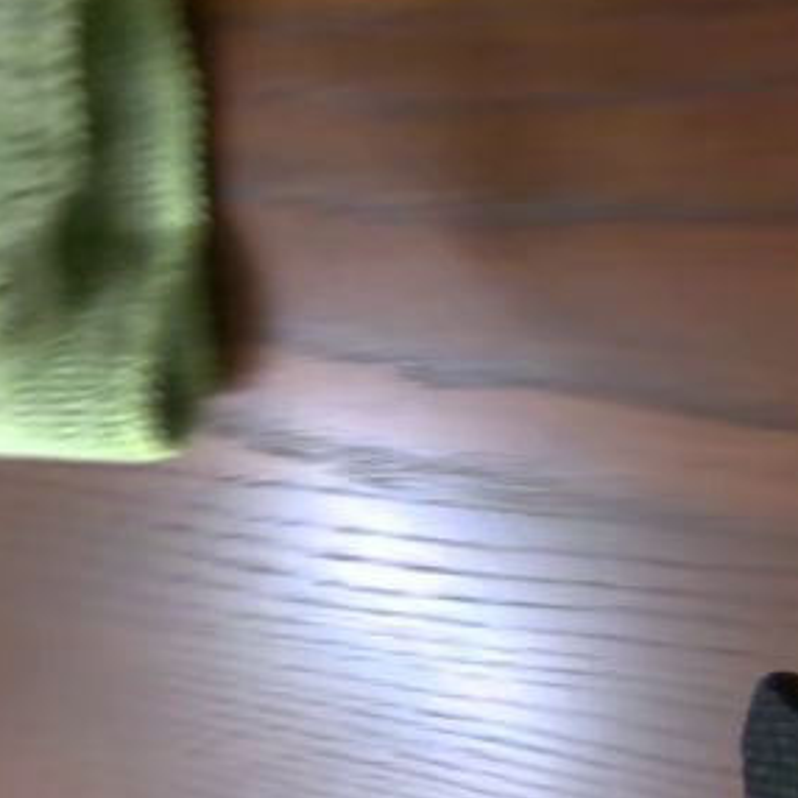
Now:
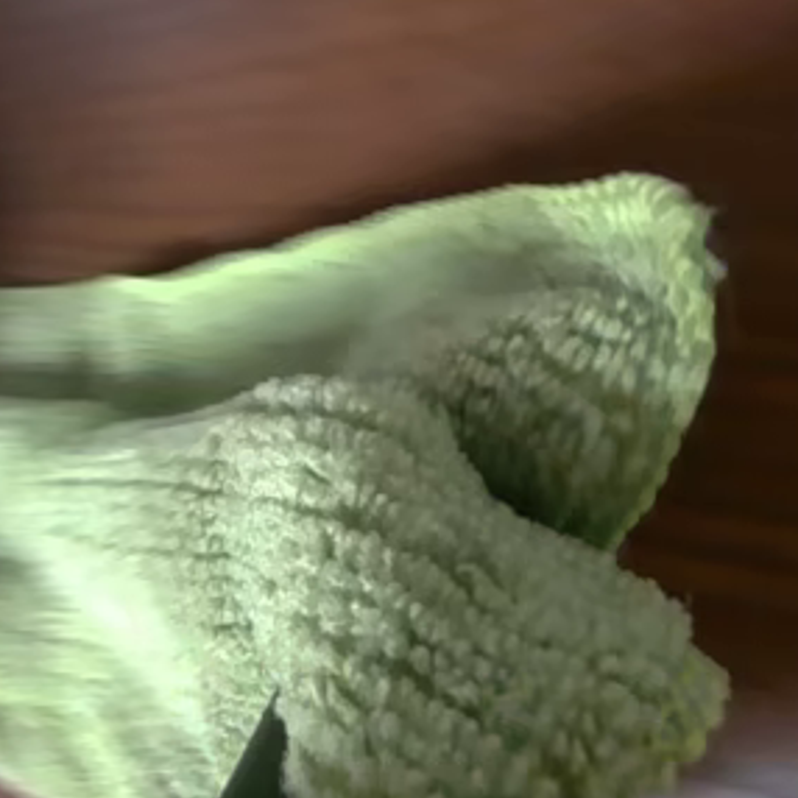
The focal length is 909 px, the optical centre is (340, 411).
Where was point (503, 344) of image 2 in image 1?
out of view
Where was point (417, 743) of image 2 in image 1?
moved
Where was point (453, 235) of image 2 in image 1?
out of view
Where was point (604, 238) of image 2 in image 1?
out of view
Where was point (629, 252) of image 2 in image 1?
out of view
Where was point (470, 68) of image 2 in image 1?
out of view
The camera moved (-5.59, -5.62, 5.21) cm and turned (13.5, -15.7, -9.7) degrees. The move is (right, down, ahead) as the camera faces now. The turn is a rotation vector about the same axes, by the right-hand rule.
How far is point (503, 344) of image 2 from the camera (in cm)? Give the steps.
Same point in image 1: out of view, so can't triangulate
Depth ≈ 12.0 cm
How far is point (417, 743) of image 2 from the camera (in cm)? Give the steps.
Same point in image 1: it moved, so can't triangulate
Depth ≈ 7.3 cm
